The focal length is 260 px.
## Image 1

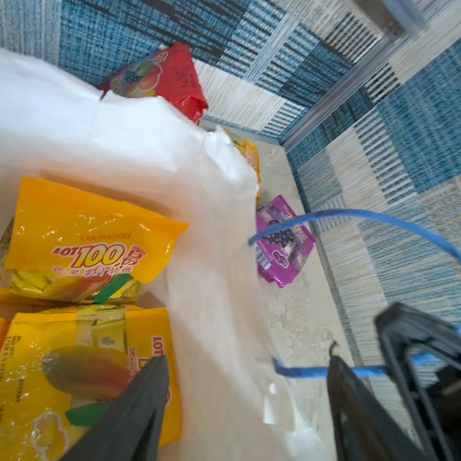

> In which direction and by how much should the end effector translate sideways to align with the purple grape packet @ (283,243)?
right by 7.7 centimetres
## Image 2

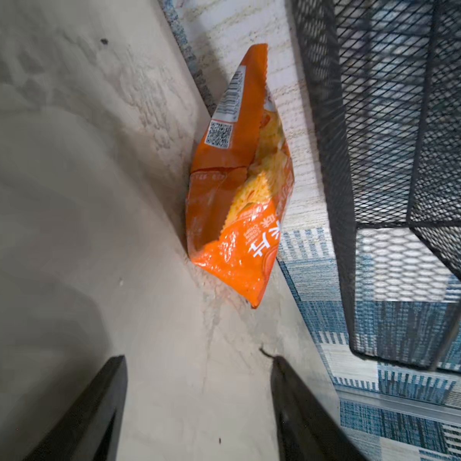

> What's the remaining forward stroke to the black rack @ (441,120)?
13.1 centimetres
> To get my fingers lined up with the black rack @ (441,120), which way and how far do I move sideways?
right by 17.6 centimetres
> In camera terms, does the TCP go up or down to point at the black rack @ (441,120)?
up
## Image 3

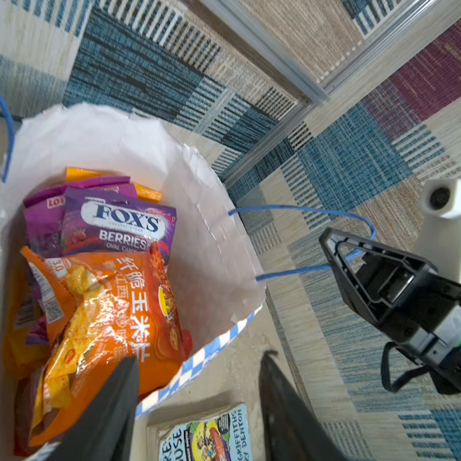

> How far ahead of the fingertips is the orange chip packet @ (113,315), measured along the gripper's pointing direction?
9.1 centimetres
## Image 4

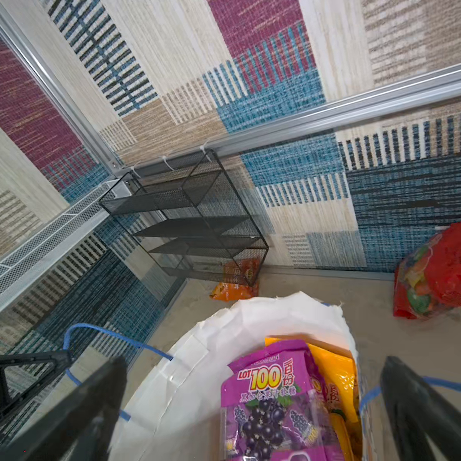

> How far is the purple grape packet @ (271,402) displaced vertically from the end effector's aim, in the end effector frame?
down by 22.9 centimetres
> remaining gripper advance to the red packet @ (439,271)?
27.9 centimetres
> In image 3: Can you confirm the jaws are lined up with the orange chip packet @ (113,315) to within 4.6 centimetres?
no
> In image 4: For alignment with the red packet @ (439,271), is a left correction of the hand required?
no
